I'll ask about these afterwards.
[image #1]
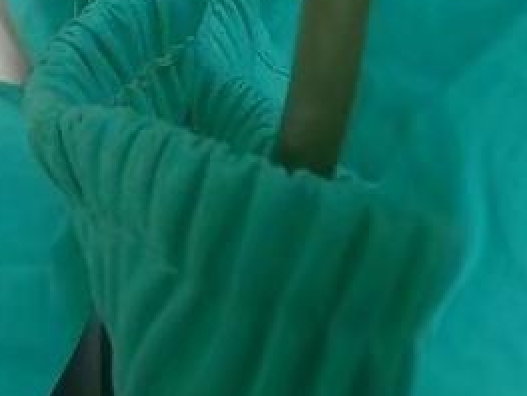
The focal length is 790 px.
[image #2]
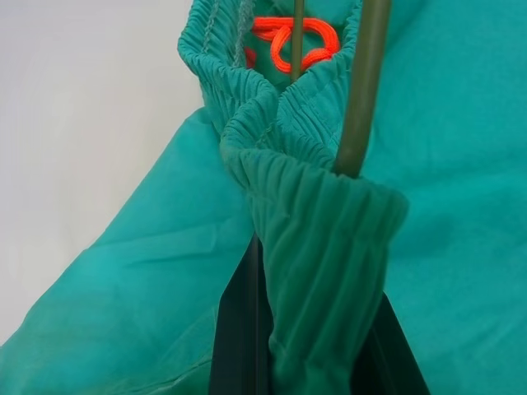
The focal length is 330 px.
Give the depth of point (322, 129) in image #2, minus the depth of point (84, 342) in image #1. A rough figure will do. 0.03 m
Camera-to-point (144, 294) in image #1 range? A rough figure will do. 0.06 m
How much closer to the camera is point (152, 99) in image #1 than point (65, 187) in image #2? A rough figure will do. 0.12 m
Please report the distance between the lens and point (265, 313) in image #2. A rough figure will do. 0.06 m
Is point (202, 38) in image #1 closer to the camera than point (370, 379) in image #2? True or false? False
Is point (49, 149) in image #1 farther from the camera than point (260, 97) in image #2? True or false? False
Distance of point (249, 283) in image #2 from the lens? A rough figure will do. 0.07 m
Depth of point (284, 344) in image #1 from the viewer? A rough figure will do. 0.06 m
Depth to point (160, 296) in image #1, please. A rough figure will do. 0.06 m
